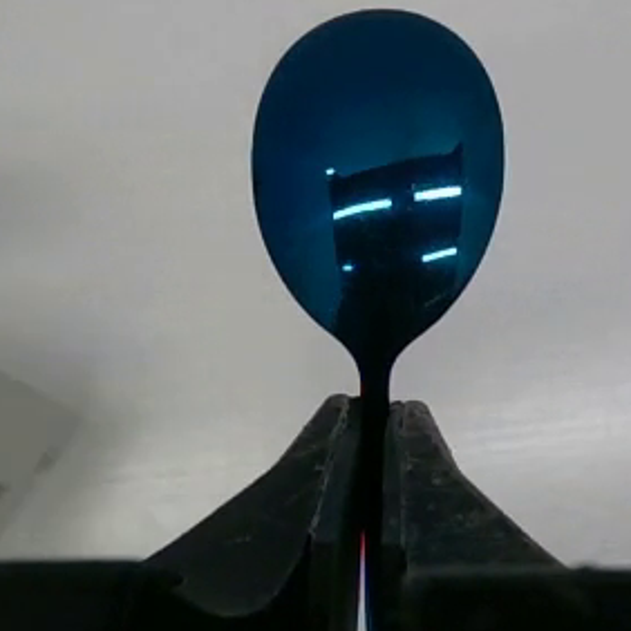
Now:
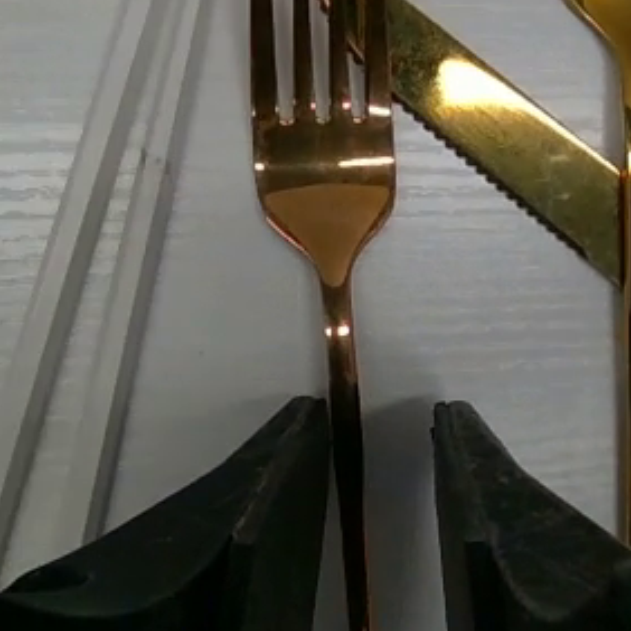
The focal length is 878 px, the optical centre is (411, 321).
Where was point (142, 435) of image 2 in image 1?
out of view
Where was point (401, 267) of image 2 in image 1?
out of view
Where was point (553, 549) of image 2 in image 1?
on the gripper
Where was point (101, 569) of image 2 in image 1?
on the gripper
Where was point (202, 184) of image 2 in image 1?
out of view
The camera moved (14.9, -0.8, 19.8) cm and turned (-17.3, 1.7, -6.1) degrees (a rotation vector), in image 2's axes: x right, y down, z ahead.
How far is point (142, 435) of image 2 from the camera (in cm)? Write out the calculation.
Match in image 1: out of view, so can't triangulate
Depth by eye ~ 14.7 cm
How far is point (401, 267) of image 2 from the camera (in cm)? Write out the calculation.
Match in image 1: out of view, so can't triangulate
Depth by eye ~ 15.2 cm
